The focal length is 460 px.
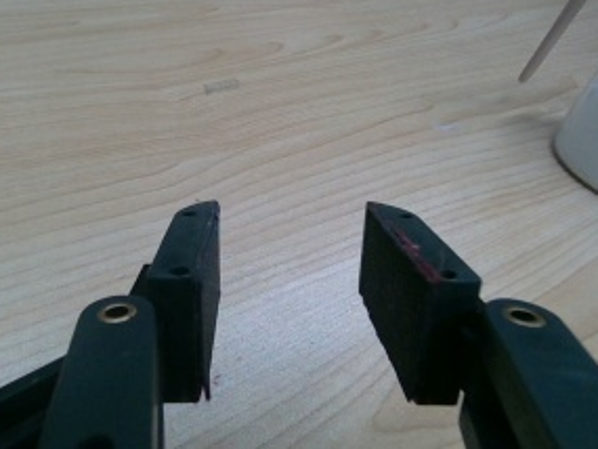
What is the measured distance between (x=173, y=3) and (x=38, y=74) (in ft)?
0.416

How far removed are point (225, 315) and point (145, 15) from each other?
9.29 inches

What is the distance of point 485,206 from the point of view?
0.714 ft

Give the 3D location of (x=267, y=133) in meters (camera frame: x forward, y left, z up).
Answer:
(0.226, 0.016, 0.045)

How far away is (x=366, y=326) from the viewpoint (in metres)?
0.160

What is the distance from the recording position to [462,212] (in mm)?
212

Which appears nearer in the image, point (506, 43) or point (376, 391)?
point (376, 391)

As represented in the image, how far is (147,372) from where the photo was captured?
0.180 ft

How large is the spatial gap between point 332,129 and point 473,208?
78mm

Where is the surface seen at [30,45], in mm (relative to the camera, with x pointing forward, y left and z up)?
(243, 154, 103)

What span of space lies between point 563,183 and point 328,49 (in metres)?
0.159

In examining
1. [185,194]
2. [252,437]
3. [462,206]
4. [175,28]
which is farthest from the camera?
[175,28]

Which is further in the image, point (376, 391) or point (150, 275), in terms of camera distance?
point (376, 391)

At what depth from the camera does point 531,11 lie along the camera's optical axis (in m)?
0.426

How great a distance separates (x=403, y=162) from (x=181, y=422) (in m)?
0.159

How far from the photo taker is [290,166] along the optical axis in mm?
211

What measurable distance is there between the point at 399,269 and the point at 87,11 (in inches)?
11.53

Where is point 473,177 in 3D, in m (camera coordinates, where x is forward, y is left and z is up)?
(0.232, -0.084, 0.023)

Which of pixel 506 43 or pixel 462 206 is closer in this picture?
pixel 462 206

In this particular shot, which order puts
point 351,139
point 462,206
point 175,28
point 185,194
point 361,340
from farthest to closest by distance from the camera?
1. point 175,28
2. point 351,139
3. point 462,206
4. point 185,194
5. point 361,340

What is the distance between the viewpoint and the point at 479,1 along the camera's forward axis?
422mm

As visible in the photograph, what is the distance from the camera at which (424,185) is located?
0.221m

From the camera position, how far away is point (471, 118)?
27.2 cm
